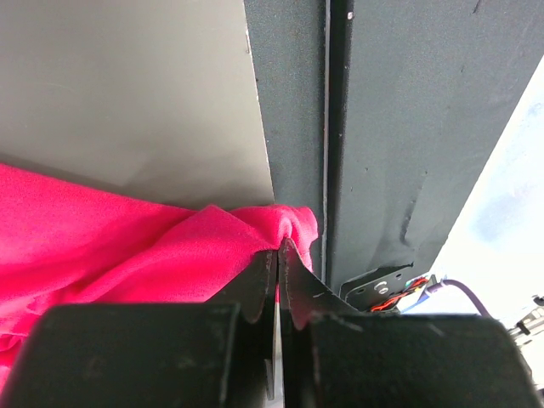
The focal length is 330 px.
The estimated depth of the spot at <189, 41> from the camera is 11.3cm.
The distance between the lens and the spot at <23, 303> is 15.2cm.
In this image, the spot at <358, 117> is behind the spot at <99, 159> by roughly 3.2cm.
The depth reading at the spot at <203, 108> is 13.3cm.
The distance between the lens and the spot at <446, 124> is 18.9cm.
